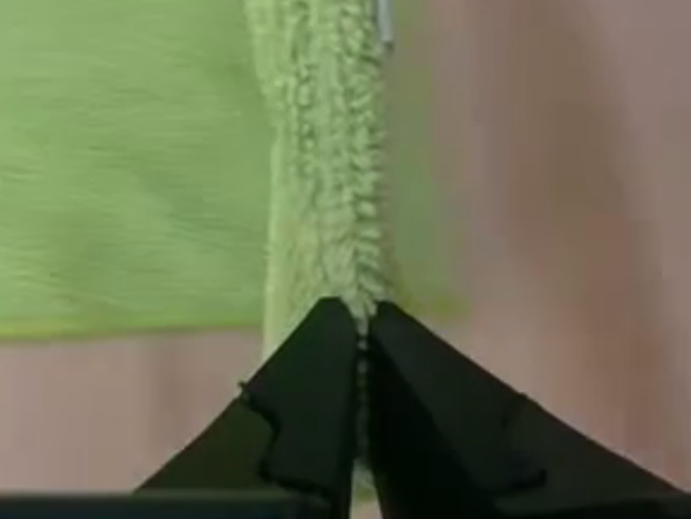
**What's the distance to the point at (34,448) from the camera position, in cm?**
16.9 cm.

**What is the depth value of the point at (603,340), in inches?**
7.5 in.

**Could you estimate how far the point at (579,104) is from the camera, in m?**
0.196 m.

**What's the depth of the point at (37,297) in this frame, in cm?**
17.2 cm.

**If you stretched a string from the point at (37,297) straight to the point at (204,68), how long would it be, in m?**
0.066 m.

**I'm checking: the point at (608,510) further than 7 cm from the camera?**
No.

